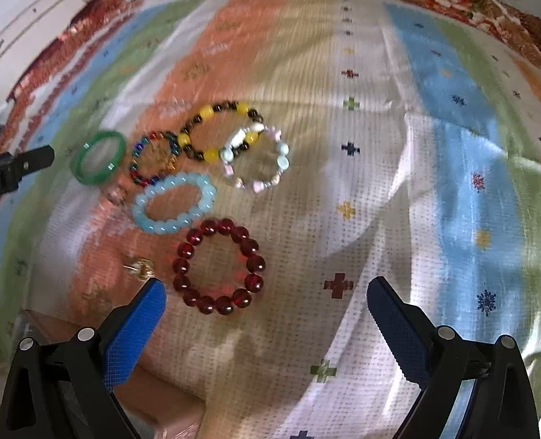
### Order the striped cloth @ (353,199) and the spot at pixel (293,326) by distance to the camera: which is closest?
the spot at pixel (293,326)

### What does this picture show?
Several colourful beaded bracelets and a few small trinkets lie on a striped, patterned cloth, with a gripper's blue-padded fingers reaching in from the edges.

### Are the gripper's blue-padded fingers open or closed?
Open

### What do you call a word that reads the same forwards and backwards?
A palindrome

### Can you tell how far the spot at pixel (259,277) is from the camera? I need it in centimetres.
17.5 centimeters

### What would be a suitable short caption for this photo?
Beaded bracelets are scattered across a colourful striped cloth.

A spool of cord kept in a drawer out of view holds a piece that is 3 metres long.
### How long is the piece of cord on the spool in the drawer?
The piece of cord is 3 metres long.

